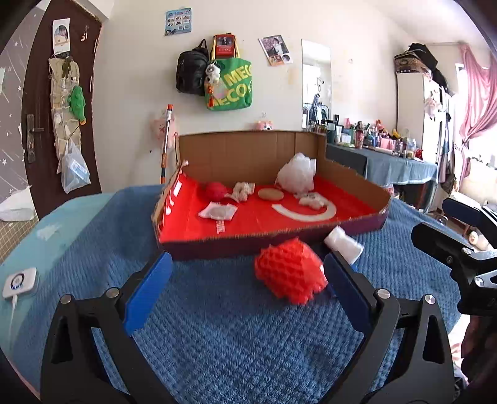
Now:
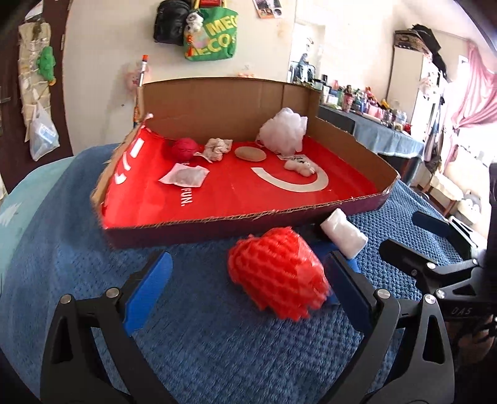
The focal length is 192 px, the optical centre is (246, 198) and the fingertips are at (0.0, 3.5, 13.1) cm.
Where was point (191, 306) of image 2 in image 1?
[225, 298]
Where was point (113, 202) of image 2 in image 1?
[165, 226]
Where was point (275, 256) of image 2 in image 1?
[287, 255]
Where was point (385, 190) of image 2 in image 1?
[381, 209]
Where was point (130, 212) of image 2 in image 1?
[178, 234]
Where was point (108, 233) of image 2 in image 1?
[162, 247]
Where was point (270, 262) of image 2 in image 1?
[283, 260]
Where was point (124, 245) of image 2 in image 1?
[174, 258]
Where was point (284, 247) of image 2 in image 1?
[293, 249]
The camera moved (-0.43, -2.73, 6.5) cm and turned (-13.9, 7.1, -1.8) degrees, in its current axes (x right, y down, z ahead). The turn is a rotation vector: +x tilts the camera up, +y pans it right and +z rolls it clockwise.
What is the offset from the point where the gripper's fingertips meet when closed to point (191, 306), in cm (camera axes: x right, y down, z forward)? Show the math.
Match in image 1: (225, 298)
Lens distortion: significant, but it mostly cancels in the depth
With the camera's turn undone = (225, 298) rotated by (13.9, -7.1, 1.8) degrees = (201, 245)
Shift in y = 245 - 306 = -61 px
Pixels from centre = 245 - 198 = 47 px
Depth = (focal length · move down - pixels from centre · move ahead) / shift = (192 · (-2.73) - 47 · 6.5) / (-61) = (-524.16 - 305.5) / (-61) = -829.66 / (-61) = 13.6 cm
Right of the camera ≈ -4.6 cm
Down from the camera ≈ 8.9 cm
From the fingertips = (right, down, depth) - fingertips = (-4.6, 8.9, 13.6) - (0.0, 3.5, 13.1) = (-4.6, 5.4, 0.5) cm
Would the fingertips close on that exact spot? no
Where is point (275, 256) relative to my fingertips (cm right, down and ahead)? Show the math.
Match in image 1: (287, 255)
Lens distortion: small
With the camera's turn undone = (287, 255) rotated by (13.9, -7.1, 1.8) degrees = (260, 207)
Shift in y = 207 - 256 = -49 px
Pixels from centre = 207 - 198 = 9 px
Depth = (focal length · move down - pixels from centre · move ahead) / shift = (192 · (-2.73) - 9 · 6.5) / (-49) = (-524.16 - 58.5) / (-49) = -582.66 / (-49) = 11.9 cm
Right of the camera = (x - centre x) · depth / focal length = (275 - 246) · 11.9 / 192 = 1.8 cm
Down from the camera = (y - centre y) · depth / focal length = (256 - 198) · 11.9 / 192 = 3.6 cm
From the fingertips = (right, down, depth) - fingertips = (1.8, 3.6, 11.9) - (0.0, 3.5, 13.1) = (1.8, 0.1, -1.2) cm
Would the fingertips close on that exact spot? yes
